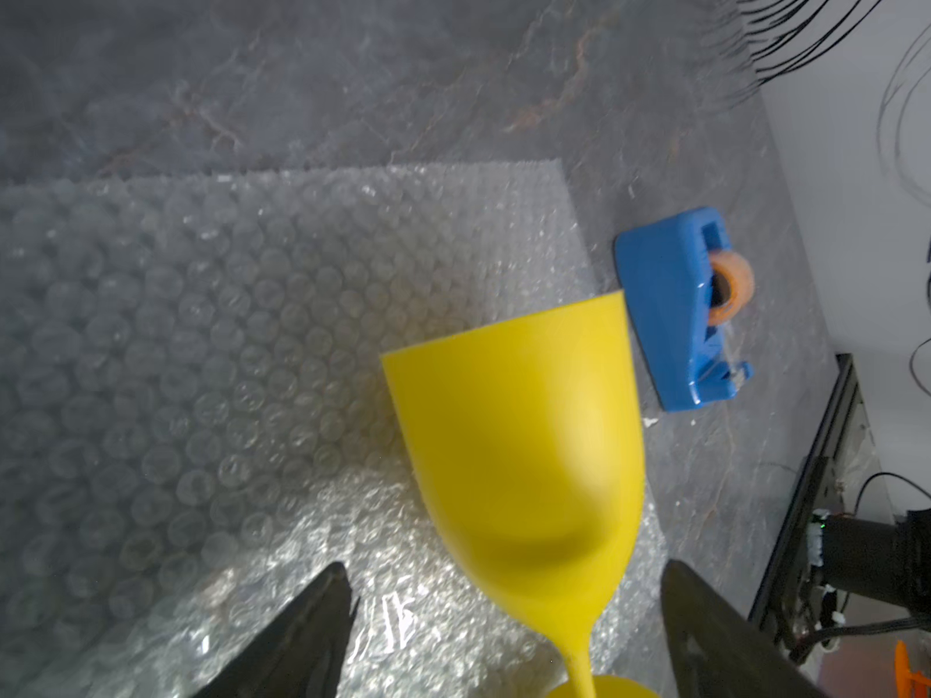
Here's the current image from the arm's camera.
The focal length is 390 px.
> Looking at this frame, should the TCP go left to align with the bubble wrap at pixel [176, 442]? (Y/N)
Y
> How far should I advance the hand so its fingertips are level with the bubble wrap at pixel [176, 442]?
Approximately 1.1 inches.
